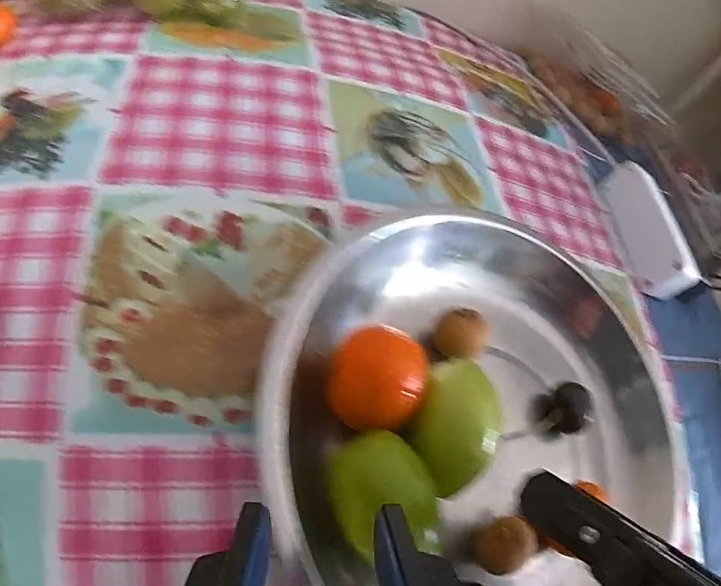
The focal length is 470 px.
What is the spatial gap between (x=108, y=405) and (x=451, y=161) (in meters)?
0.255

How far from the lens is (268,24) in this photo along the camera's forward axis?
1.071 ft

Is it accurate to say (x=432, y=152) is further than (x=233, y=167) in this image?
Yes

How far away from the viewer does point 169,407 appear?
0.526 ft

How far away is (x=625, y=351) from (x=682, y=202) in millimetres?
422

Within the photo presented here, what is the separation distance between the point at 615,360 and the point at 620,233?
0.552ft

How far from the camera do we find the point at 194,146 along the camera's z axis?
0.231 m

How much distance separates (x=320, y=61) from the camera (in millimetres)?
314

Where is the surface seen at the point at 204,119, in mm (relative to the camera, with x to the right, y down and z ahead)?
(-85, -103, 244)

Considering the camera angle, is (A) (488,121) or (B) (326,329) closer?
(B) (326,329)

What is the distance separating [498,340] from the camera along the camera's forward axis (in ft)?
0.780

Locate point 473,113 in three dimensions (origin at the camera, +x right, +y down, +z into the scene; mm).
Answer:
(93, -149, 355)

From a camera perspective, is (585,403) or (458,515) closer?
(458,515)

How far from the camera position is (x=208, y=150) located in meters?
0.233

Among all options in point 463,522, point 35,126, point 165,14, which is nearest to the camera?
point 463,522

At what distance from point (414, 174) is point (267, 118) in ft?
0.308

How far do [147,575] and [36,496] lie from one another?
0.051 metres

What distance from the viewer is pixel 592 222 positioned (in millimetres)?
351

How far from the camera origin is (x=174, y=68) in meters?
0.260

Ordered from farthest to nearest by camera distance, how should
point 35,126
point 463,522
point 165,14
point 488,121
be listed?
point 488,121 → point 165,14 → point 35,126 → point 463,522

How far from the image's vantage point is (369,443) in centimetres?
15.2

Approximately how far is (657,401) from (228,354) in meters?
0.235

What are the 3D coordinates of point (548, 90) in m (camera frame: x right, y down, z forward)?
(0.196, -0.220, 0.430)
